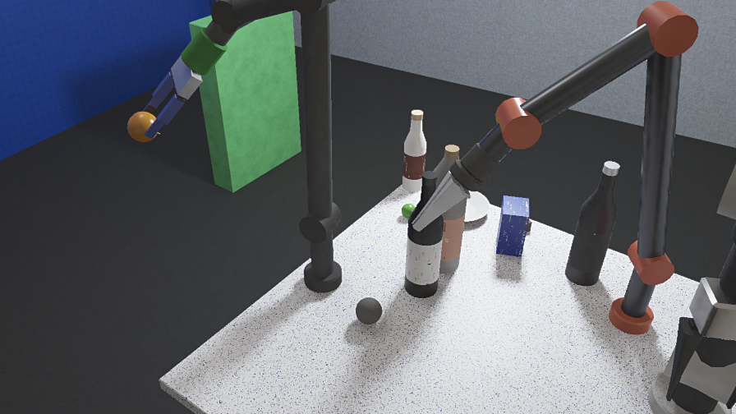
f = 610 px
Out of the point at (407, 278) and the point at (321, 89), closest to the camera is the point at (321, 89).
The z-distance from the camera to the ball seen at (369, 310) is 4.1 ft.
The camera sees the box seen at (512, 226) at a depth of 4.7 ft.
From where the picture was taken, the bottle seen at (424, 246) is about 4.2 ft away.
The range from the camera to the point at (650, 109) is 3.3 ft.
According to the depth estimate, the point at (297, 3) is 3.3 ft from the camera.
